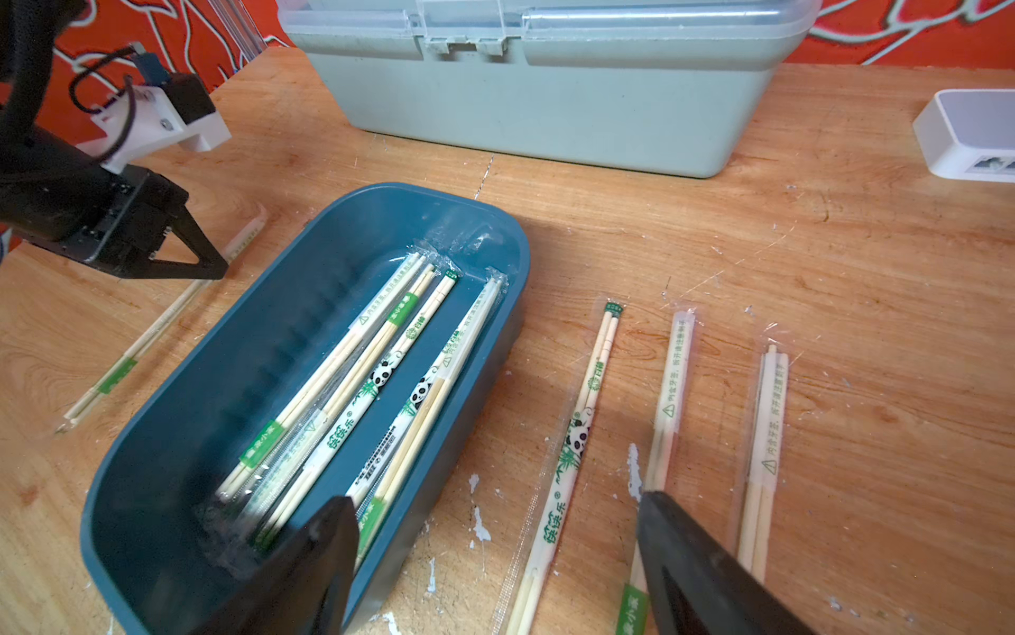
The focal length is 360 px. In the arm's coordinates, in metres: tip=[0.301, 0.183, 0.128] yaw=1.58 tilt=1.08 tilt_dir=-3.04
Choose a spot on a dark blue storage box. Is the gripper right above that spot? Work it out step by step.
Dark blue storage box: at (231, 353)
Spot straight below the gripper: (535, 544)
Gap right in the picture ≈ -0.185 m
Gap up in the picture ≈ 0.096 m
Picture right, in the arm's axes = (cos(yaw), sin(yaw)) = (cos(1.58), sin(1.58)) = (-0.009, 1.000)
Picture up, in the arm's axes = (-sin(yaw), cos(yaw)) = (-1.000, -0.009)
Move = gap right · picture right + gap up · picture up = -0.185 · (-0.009, 1.000) + 0.096 · (-1.000, -0.009) = (-0.094, -0.186) m
Target = tip + move = (0.301, 0.183) + (-0.094, -0.186) = (0.207, -0.003) m
Length of the move = √((-0.094)² + (-0.186)²) = 0.208 m
Lined up (within 0.02 m)? 0.208 ≥ 0.02, so no
